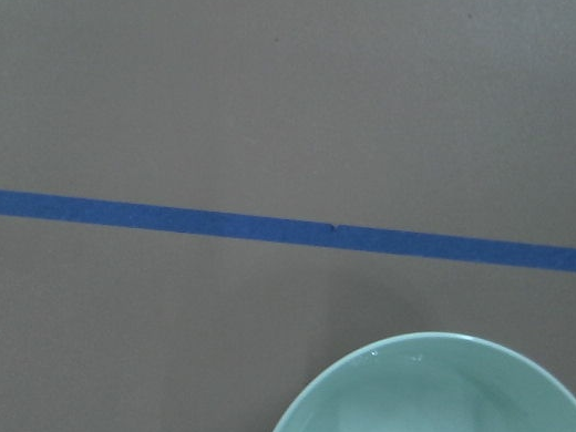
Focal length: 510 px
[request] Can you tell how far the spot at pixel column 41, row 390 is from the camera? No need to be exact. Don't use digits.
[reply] Twenty centimetres
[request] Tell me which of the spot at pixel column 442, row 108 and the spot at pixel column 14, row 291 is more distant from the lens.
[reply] The spot at pixel column 442, row 108
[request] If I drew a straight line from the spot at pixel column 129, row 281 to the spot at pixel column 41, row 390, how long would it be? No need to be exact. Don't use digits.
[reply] Five centimetres
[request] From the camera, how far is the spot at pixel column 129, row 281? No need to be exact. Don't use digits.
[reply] Twenty-one centimetres
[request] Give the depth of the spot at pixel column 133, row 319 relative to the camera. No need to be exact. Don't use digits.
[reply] Twenty centimetres
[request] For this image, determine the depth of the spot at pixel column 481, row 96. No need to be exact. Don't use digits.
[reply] Twenty-three centimetres
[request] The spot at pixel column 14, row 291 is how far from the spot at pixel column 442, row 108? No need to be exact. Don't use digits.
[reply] Twenty centimetres
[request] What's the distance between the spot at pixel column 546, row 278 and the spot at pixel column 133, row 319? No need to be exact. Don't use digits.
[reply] Seventeen centimetres
